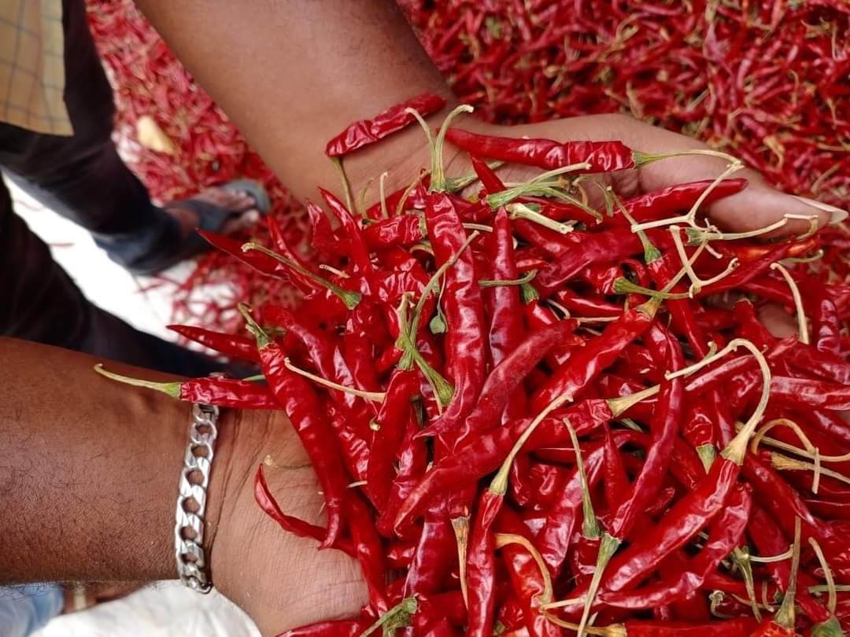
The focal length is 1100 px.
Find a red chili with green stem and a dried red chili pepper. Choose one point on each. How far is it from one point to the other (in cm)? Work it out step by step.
Red chili with green stem: pixel (686, 509), depth ≈ 34.3 cm
Dried red chili pepper: pixel (457, 310), depth ≈ 36.5 cm
Offset across the image ≈ 9.5 cm
Depth offset = 36.5 − 34.3 = 2.2 cm
Distance = √(offset across the image² + depth offset²) = √(9.5² + 2.2²) = 9.8 cm
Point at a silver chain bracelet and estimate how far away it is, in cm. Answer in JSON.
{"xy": [194, 499], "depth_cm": 38.1}
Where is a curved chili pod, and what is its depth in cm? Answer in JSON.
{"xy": [545, 150], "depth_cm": 40.3}
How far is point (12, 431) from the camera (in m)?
0.358
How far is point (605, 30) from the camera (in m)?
0.540
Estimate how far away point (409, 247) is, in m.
0.396
